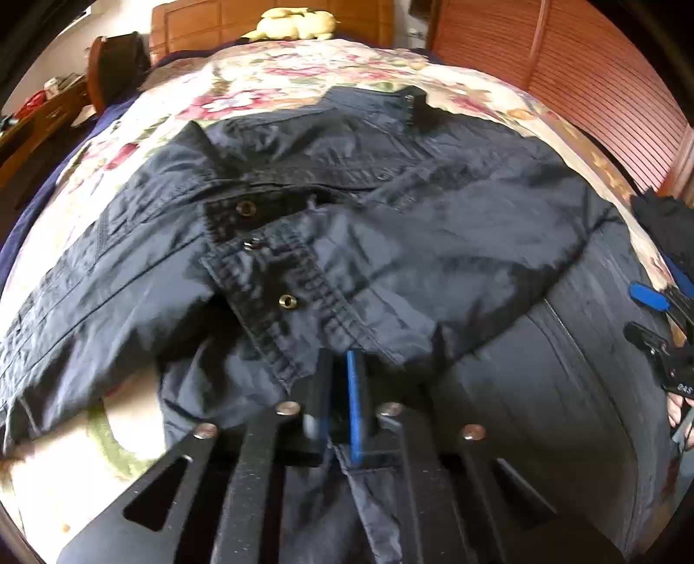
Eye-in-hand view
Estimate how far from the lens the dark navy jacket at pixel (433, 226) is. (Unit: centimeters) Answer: 16.2 centimeters.
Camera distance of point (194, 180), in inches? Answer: 5.6 inches.
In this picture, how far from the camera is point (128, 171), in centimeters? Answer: 22.7 centimeters.
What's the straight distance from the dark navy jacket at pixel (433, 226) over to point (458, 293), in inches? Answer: 2.2 inches.
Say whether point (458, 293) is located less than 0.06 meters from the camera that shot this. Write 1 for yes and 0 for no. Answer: 0
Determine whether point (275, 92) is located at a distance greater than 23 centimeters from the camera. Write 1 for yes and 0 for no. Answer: 1
